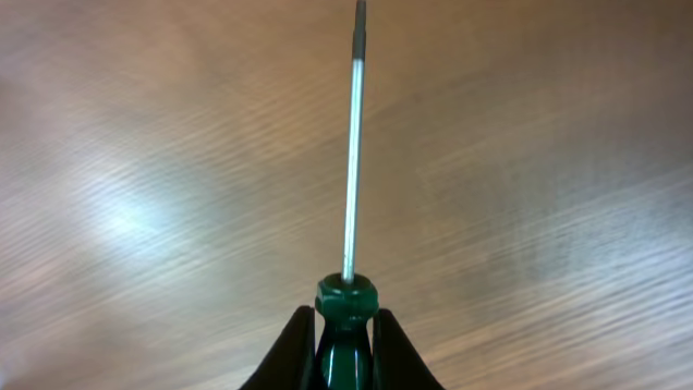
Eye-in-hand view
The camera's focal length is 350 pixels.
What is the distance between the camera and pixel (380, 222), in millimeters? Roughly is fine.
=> 174mm.
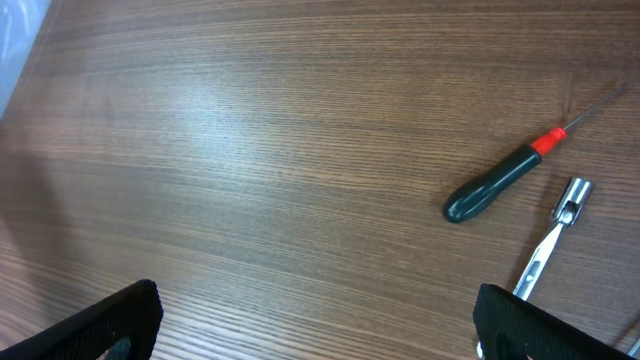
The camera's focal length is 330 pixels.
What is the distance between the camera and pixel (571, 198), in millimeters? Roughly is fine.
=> 219mm.
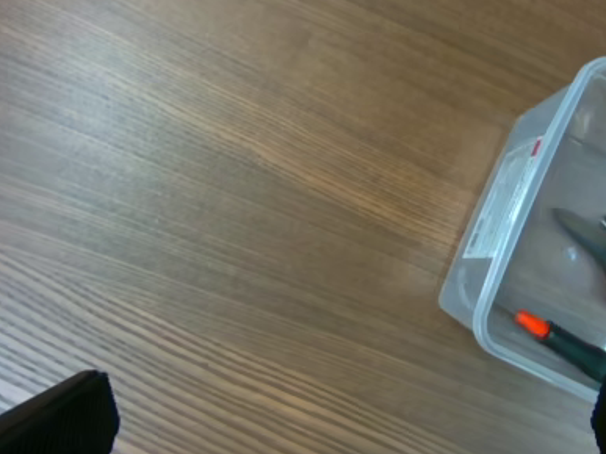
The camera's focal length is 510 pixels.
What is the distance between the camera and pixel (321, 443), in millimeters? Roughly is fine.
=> 355mm.
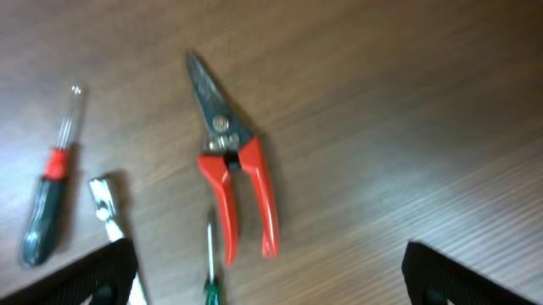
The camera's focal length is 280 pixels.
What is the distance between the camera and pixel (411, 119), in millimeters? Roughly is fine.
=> 235mm.
